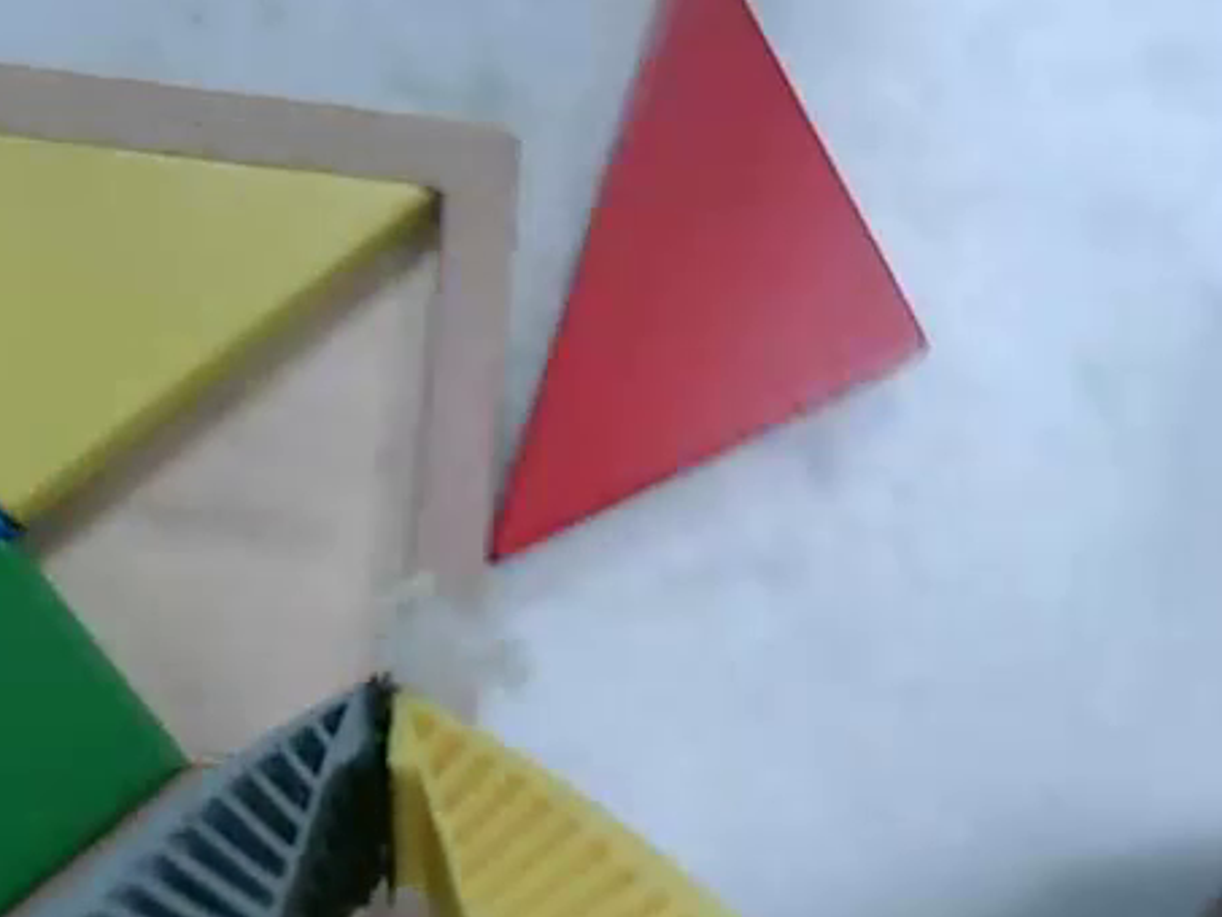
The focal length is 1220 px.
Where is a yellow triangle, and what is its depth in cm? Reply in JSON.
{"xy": [49, 292], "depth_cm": 15.1}
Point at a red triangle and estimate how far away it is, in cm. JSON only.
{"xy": [735, 295], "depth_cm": 16.4}
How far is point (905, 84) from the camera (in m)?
0.175
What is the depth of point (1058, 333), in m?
0.172
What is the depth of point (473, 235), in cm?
15.8
